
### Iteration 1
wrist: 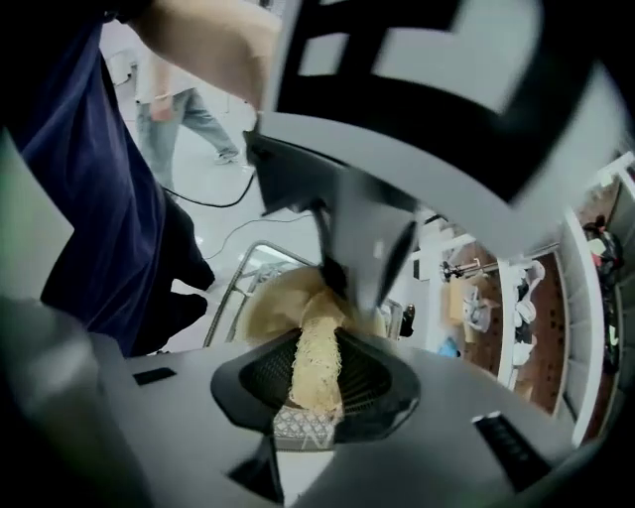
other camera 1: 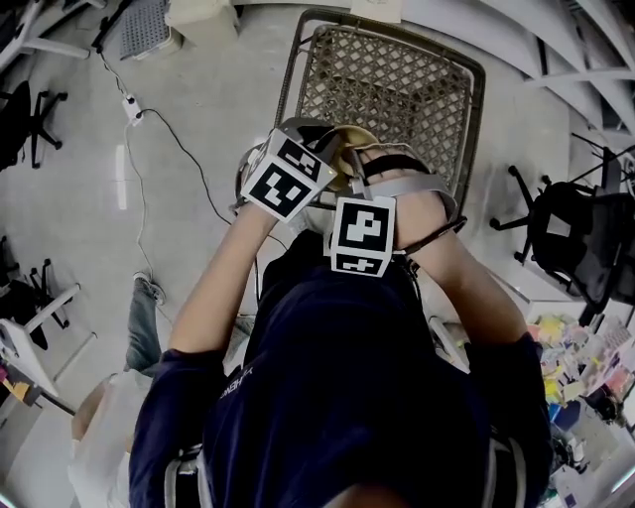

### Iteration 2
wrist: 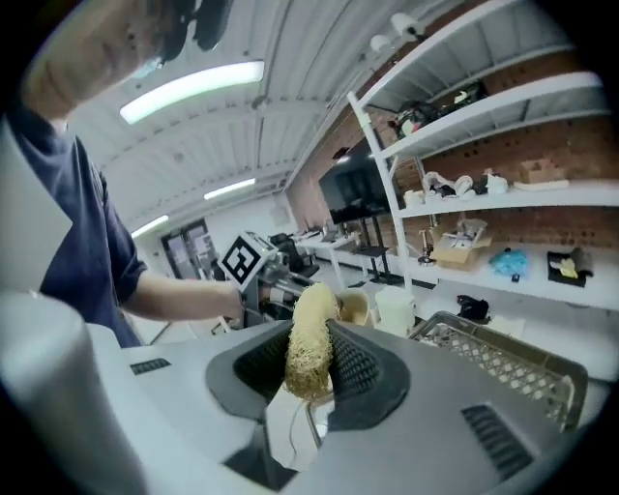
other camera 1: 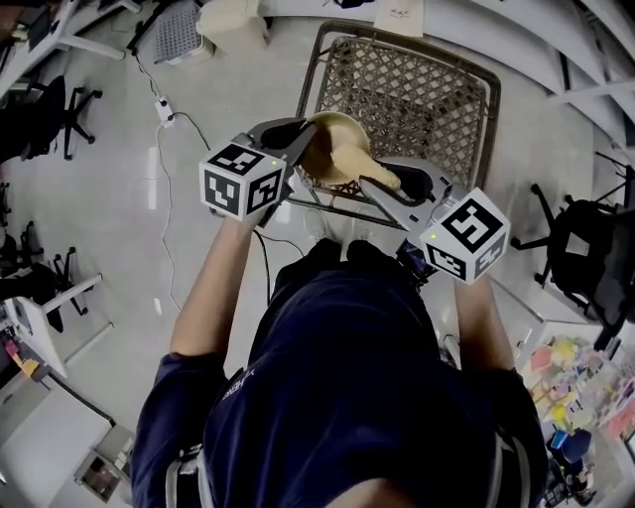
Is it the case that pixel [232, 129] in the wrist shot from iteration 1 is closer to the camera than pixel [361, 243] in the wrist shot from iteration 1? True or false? false
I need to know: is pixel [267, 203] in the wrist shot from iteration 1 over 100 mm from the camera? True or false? false
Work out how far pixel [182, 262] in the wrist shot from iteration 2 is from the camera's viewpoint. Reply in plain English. The camera is 3398 mm from pixel [182, 262] in the wrist shot from iteration 2.
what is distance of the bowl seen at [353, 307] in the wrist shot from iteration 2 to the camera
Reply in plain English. Estimated at 189 mm.
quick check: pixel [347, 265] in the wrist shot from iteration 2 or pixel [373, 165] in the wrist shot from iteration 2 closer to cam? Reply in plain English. Pixel [373, 165] in the wrist shot from iteration 2 is nearer.
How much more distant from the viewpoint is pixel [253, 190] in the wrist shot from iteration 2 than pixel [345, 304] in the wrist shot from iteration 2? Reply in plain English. Roughly 3516 mm.
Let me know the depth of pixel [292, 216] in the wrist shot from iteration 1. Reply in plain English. Maybe 1095 mm.
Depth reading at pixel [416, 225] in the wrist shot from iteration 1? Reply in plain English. 103 mm.
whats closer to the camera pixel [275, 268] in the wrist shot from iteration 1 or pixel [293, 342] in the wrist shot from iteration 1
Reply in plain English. Going with pixel [293, 342] in the wrist shot from iteration 1.
